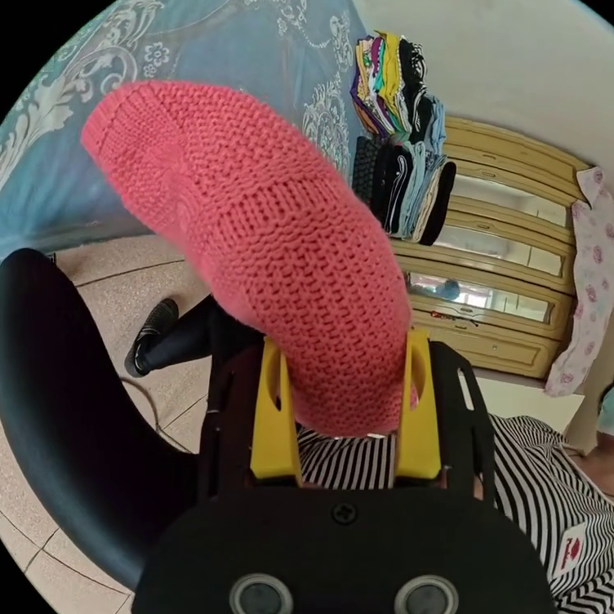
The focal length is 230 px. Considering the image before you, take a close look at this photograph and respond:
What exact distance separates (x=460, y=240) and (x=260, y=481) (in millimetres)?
1858

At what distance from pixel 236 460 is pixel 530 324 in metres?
2.124

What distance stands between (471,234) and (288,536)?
6.182 feet

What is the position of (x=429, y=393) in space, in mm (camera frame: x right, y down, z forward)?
(46, 32, 75)

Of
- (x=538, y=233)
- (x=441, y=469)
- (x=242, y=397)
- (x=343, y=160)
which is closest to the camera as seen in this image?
(x=441, y=469)

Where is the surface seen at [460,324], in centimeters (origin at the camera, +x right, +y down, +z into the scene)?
(119.4, 10.9, 153.6)

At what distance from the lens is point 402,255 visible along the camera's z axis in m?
1.658

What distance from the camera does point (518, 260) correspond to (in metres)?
1.227

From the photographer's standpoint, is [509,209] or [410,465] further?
[509,209]

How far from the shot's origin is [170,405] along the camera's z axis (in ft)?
3.134

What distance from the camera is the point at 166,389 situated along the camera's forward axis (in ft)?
3.075

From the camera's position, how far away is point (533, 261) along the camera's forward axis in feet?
3.813

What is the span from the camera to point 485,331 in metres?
1.448

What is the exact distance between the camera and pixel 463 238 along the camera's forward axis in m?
1.406

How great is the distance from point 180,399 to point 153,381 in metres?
0.193

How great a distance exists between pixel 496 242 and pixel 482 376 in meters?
1.127

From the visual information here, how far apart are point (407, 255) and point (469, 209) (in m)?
0.597

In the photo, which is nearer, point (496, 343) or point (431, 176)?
point (431, 176)

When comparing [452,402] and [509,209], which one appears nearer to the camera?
[452,402]

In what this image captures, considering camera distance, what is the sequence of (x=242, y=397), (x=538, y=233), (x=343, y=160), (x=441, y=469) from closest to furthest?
1. (x=441, y=469)
2. (x=242, y=397)
3. (x=343, y=160)
4. (x=538, y=233)

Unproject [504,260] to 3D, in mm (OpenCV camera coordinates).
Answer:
(1434, -410, 1280)

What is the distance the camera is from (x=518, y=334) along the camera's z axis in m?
1.310

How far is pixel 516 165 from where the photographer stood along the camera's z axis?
103.0 centimetres
